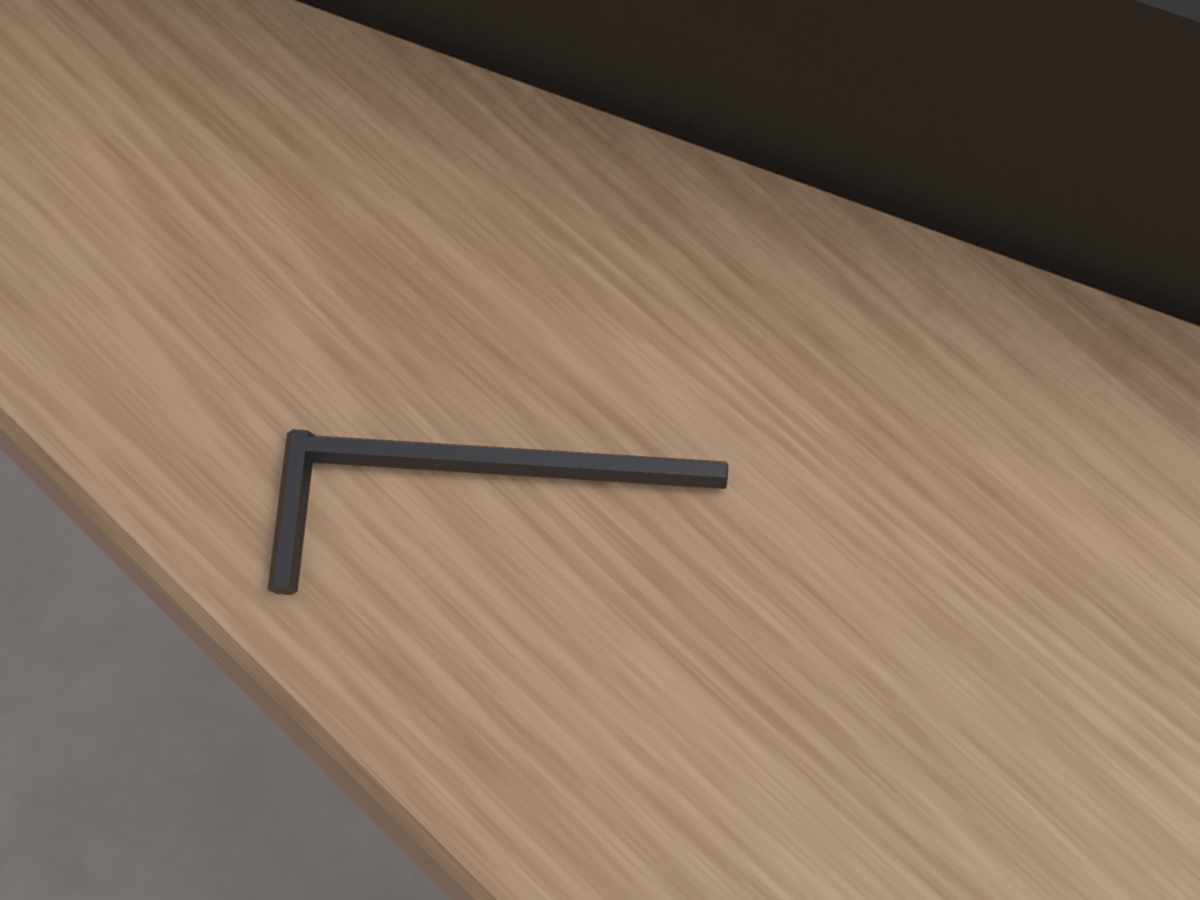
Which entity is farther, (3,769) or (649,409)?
(3,769)

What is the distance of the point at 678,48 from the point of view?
33.3 centimetres

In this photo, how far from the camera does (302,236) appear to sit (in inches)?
13.77

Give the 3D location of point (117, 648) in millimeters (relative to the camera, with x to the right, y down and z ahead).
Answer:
(-227, 93, 1022)

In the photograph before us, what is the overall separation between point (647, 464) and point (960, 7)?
83mm

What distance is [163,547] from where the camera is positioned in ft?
1.082

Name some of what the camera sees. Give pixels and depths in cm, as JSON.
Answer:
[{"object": "hex key", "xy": [452, 460], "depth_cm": 33.2}]

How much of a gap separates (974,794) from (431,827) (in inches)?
3.12

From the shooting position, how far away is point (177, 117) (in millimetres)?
357

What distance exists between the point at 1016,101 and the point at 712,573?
0.083 meters

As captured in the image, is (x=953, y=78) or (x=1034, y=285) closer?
(x=953, y=78)

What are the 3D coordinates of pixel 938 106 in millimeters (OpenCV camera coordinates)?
(50, -51, 320)

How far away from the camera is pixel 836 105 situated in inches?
13.00

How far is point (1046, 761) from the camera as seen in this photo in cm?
32.0

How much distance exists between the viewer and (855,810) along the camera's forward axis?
0.317 metres

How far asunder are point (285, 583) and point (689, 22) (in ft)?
0.339

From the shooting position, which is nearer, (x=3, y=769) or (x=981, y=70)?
(x=981, y=70)

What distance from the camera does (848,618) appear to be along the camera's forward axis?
328 millimetres
